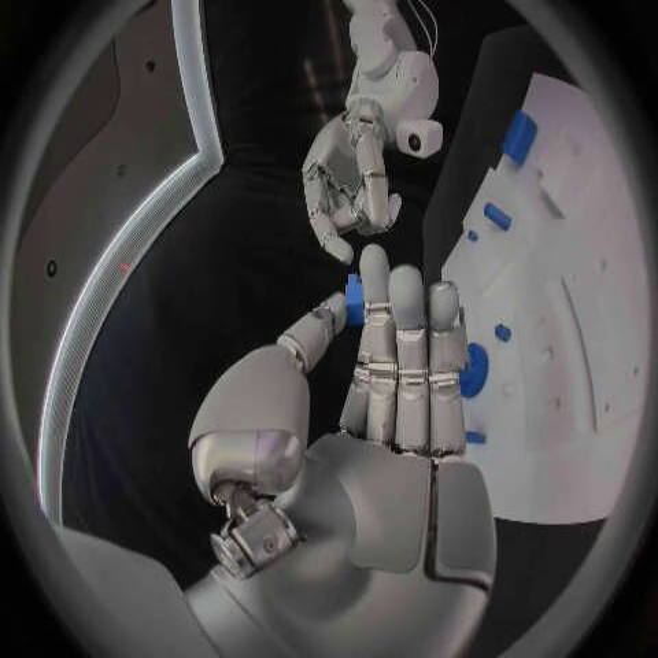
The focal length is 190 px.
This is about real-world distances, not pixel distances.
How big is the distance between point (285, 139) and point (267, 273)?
91.4 cm

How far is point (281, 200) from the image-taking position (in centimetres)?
111.0

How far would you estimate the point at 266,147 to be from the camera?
45.39 inches

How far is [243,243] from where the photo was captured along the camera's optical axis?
958mm

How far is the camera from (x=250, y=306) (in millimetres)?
805

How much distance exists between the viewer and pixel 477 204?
0.789 feet

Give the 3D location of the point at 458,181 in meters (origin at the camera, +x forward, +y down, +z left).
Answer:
(0.360, -0.309, -0.333)

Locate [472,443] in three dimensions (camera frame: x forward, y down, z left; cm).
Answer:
(16.4, 10.8, -16.5)

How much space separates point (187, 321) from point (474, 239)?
3.612 ft

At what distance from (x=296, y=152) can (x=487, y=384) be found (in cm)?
152.8

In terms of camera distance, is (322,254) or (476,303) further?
(322,254)

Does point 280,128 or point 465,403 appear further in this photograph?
point 280,128

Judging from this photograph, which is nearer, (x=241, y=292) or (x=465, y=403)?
(x=465, y=403)

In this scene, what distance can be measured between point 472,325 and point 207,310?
99.5 cm

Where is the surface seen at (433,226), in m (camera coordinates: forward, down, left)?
(0.532, -0.274, -0.344)

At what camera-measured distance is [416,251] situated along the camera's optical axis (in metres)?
0.945

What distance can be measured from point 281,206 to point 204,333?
2.584 feet

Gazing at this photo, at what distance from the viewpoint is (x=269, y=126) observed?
1018 millimetres

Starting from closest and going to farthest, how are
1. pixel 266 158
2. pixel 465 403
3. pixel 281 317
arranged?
pixel 465 403, pixel 281 317, pixel 266 158

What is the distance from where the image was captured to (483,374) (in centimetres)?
18.5

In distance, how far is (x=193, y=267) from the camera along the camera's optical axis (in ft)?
2.939

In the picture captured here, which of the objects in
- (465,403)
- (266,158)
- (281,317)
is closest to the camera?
(465,403)

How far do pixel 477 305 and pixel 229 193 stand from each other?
159.9cm
